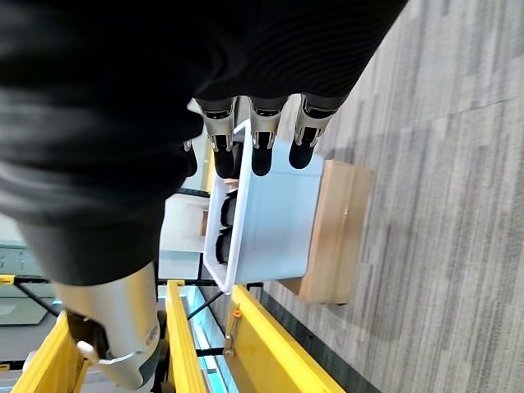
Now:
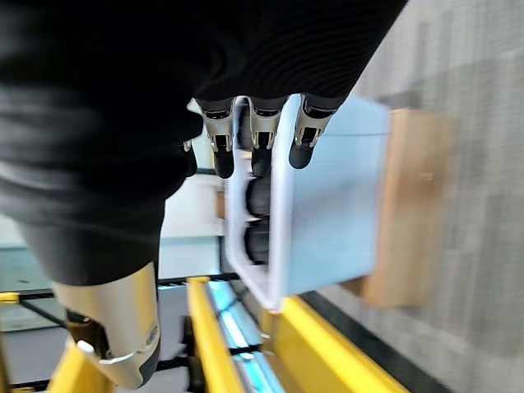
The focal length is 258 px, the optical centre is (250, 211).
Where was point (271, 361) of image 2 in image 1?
[230, 360]
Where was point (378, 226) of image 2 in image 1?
[312, 239]
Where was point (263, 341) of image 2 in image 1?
[225, 343]
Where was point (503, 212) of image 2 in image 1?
[392, 236]
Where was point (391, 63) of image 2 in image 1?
[339, 125]
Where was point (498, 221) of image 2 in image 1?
[390, 242]
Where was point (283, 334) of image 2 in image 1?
[242, 335]
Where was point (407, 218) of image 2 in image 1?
[332, 235]
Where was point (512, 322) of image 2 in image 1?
[394, 316]
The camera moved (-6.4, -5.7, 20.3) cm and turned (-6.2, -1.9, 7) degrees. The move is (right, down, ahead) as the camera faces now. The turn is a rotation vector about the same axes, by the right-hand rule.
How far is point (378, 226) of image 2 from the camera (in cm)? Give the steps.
Same point in image 1: (312, 239)
Lens distortion: small
Without the rotation = (312, 239) rotated by (6.2, 1.9, -7) degrees = (322, 203)
Parallax in x = 322 - 378 = -56 px
Pixels from centre = 322 - 250 = 72 px
Depth = (focal length * move right - pixels from centre * move ahead) / parallax = (258 * (-6.4) - 72 * 20.3) / (-56) = (-1651.2 - 1461.6) / (-56) = -3112.8 / (-56) = 55.6 cm
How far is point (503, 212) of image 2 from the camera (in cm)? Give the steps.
Same point in image 1: (392, 236)
Lens distortion: small
Without the rotation = (392, 236) rotated by (6.2, 1.9, -7) degrees = (404, 190)
Parallax in x = 404 - 503 = -99 px
Pixels from centre = 404 - 250 = 154 px
Depth = (focal length * move right - pixels from centre * move ahead) / parallax = (258 * (-6.4) - 154 * 20.3) / (-99) = (-1651.2 - 3126.2) / (-99) = -4777.4 / (-99) = 48.3 cm
